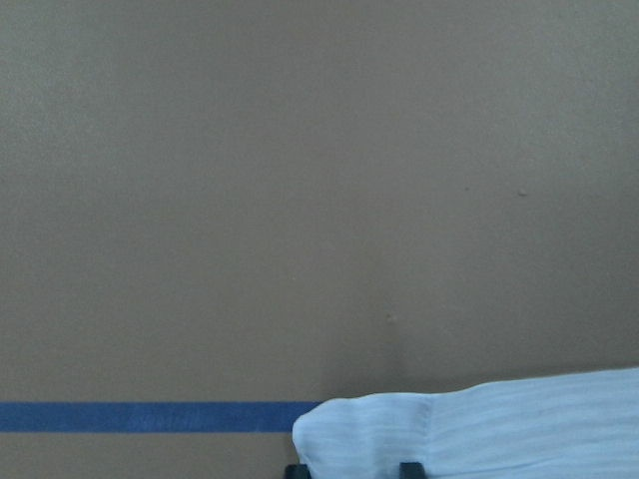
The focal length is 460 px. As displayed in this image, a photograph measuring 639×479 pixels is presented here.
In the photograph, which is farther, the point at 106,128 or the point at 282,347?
the point at 106,128

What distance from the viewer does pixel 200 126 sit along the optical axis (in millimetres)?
191

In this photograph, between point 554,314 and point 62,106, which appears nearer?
point 554,314

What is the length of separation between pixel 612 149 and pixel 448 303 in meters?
0.09

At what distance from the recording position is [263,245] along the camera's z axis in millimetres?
177

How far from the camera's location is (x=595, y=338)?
16.7cm

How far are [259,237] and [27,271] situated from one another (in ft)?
0.29

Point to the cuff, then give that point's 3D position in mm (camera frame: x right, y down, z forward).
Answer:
(400, 428), at (27, 62, 154)

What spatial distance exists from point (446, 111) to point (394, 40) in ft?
0.13

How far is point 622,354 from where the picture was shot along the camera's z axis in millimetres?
165

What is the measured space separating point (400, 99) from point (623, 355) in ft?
0.42

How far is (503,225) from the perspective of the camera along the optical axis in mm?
178

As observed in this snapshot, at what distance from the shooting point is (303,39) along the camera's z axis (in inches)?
7.91

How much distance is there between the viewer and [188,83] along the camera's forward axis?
19.6 cm

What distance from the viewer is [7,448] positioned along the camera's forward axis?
0.16m

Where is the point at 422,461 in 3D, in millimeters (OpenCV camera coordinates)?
(34, 72, 152)

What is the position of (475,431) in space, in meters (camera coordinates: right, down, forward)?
(0.052, 0.063, 0.155)
